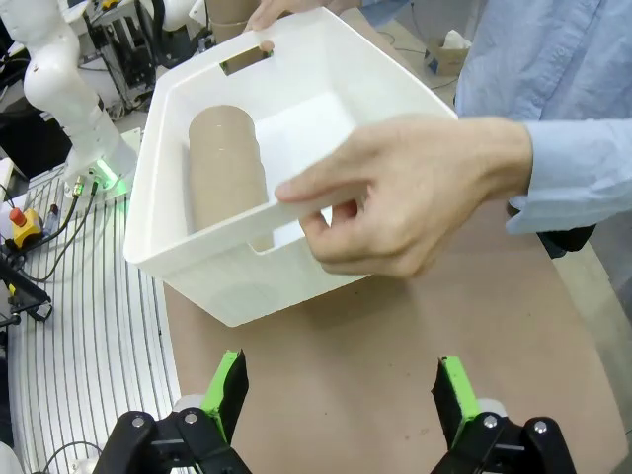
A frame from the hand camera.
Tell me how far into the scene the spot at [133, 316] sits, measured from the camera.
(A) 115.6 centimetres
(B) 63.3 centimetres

B

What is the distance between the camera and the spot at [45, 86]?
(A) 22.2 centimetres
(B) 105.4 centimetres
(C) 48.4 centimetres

C

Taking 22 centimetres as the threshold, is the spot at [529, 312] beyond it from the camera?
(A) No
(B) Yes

B

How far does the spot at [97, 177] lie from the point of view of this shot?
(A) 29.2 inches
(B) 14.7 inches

A

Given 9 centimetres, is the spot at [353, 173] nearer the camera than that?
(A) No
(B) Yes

A

